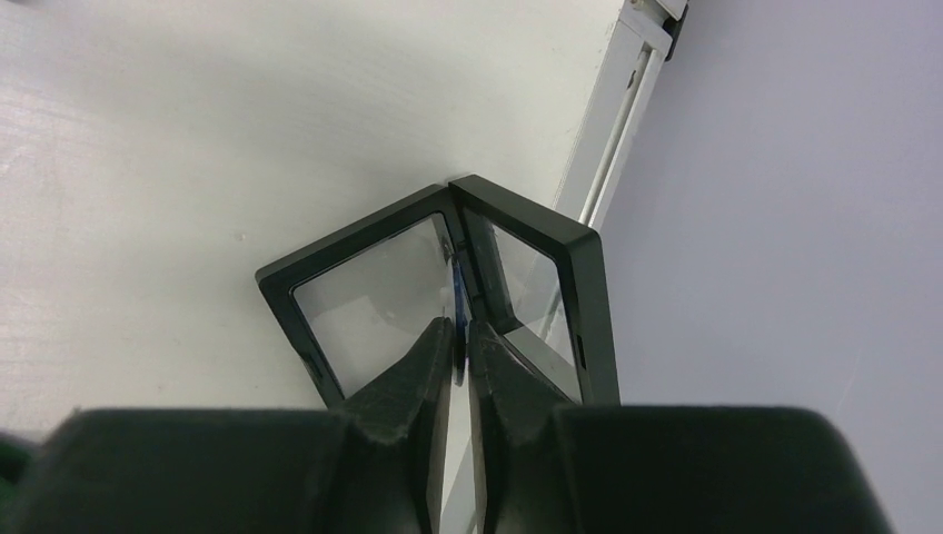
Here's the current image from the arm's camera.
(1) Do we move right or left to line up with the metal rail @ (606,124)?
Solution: right
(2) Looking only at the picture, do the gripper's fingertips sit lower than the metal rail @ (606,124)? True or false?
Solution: true
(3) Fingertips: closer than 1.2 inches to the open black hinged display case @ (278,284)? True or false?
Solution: false
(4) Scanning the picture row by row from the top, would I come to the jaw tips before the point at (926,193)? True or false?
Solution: false
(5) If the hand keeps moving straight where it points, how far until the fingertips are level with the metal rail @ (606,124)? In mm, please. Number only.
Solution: 124
